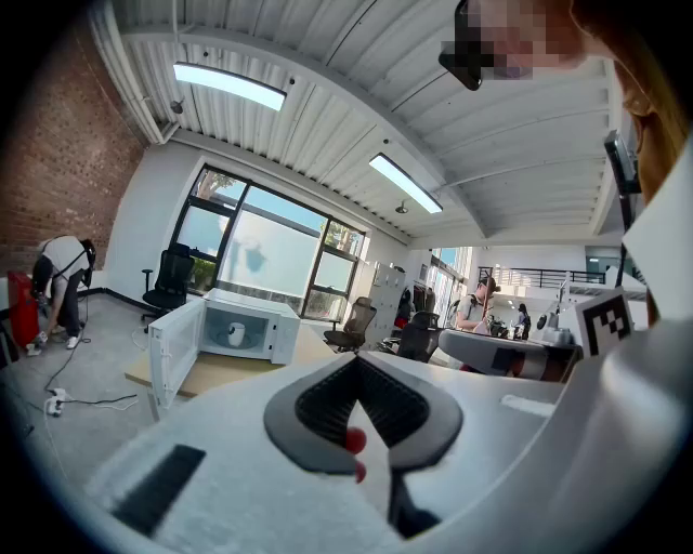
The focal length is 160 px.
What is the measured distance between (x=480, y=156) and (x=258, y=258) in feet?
11.098

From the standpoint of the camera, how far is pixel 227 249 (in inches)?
91.59

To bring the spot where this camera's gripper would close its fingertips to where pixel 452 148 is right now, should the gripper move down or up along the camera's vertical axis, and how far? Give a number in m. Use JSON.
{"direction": "up", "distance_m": 1.366}

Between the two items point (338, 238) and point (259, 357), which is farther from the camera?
point (338, 238)

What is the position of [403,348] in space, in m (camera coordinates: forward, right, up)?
(1.438, 0.518, -0.704)

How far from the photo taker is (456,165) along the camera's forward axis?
1.442 metres

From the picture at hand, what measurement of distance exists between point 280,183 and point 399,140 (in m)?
2.003

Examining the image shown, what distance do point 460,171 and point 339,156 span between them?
60.06 inches

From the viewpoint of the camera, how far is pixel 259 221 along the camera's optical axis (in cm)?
255.3

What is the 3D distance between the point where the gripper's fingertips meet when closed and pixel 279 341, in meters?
0.706

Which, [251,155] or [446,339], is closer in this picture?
[446,339]

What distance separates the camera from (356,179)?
2.295 metres

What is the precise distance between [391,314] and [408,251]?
1.719 meters

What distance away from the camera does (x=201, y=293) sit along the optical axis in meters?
2.141

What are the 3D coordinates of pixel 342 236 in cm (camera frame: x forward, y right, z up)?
(338.7, -13.2, 82.3)

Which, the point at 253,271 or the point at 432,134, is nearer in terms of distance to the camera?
the point at 432,134

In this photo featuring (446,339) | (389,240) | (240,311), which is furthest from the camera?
(389,240)

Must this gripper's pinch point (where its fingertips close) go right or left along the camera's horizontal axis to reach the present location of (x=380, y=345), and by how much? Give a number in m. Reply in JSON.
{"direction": "right", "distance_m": 0.342}

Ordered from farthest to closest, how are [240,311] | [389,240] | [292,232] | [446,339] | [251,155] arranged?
1. [389,240]
2. [292,232]
3. [251,155]
4. [240,311]
5. [446,339]

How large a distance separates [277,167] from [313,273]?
1.972 metres

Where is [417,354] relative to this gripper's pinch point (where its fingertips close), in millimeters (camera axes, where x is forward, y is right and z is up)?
(1302, 648, -708)

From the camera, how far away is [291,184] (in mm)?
2483

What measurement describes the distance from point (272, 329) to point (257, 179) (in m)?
2.754

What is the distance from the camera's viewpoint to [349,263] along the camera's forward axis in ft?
11.526

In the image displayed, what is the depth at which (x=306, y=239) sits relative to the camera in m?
3.022

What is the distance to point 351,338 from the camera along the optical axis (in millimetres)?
2383

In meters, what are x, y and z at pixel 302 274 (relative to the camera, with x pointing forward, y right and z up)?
(3.023, -0.877, 0.019)
